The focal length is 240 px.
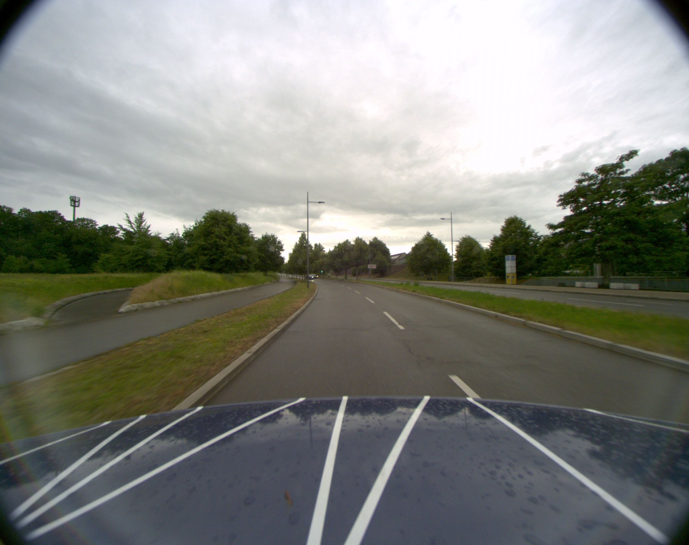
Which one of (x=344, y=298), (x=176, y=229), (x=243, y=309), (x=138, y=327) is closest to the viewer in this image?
(x=138, y=327)

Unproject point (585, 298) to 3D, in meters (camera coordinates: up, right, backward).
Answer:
(-1.26, 13.19, -13.30)

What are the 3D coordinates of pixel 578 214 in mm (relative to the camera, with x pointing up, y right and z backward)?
(5694, 21951, -22877)

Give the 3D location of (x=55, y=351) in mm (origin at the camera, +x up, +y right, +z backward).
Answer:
(-1594, -6053, -5052)

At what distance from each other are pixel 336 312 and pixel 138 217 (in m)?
42.7

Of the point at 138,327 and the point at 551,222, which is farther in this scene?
the point at 551,222

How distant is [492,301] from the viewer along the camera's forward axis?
35.7 feet

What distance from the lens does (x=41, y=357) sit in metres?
4.65

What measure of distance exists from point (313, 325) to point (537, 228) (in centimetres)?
3751

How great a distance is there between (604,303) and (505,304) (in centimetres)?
547

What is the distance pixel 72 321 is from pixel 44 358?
4805 mm

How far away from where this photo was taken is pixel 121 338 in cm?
603

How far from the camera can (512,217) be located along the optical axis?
3303 centimetres

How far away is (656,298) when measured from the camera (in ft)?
38.7

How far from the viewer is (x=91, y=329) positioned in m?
6.88

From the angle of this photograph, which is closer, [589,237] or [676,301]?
[676,301]

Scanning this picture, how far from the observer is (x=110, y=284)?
20667 millimetres

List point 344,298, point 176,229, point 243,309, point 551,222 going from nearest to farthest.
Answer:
point 243,309 → point 344,298 → point 551,222 → point 176,229

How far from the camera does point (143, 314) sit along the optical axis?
9.25 metres

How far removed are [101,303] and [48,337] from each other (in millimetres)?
9710

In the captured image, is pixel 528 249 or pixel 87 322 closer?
pixel 87 322

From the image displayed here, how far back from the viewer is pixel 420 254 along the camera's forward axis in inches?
1792

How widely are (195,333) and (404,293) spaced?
14288 millimetres
